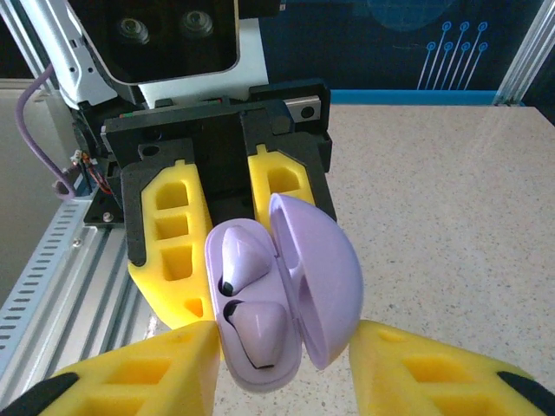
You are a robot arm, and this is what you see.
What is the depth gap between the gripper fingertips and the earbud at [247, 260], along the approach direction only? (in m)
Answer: 0.008 m
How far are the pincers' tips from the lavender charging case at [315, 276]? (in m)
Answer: 0.023 m
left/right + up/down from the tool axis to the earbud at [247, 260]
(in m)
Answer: 0.010 m to the left, 0.020 m up
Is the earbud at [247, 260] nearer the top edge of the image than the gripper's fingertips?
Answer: yes
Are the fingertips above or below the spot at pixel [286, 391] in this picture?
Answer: above
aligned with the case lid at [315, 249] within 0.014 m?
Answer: no
